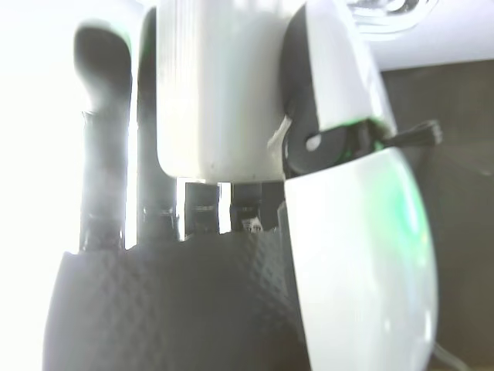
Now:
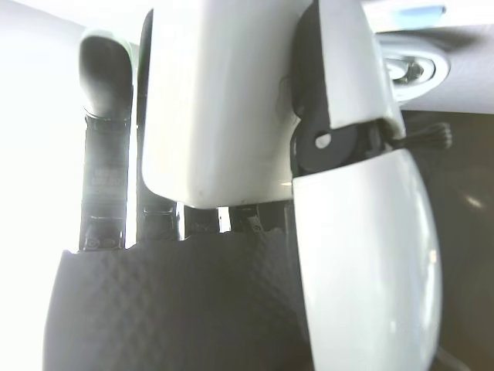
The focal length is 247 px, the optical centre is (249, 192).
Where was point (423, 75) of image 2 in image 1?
[419, 1]
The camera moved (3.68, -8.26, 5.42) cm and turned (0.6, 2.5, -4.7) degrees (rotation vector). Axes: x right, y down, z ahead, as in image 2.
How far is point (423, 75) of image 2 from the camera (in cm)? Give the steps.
In image 1: (419, 1)
Lens distortion: too large to triangulate
Estimated depth ≈ 19.4 cm
